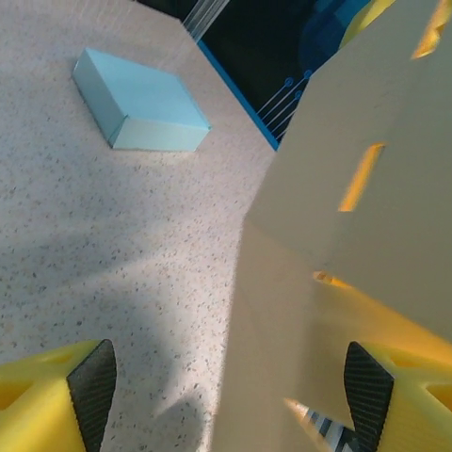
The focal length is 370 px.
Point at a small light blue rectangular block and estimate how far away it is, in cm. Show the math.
Position in the image: (142, 107)
Opposite edges: (80, 91), (208, 131)
Size in pixels = sqrt((208 - 80)^2 + (131 - 91)^2) = 134 px
Real size: about 16.6 cm
Distance = focal length * real size / size in pixels = 370 * 16.6 / 134 = 45.8 cm
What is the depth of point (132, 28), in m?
0.62
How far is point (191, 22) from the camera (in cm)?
82.3
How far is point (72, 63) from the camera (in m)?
0.45
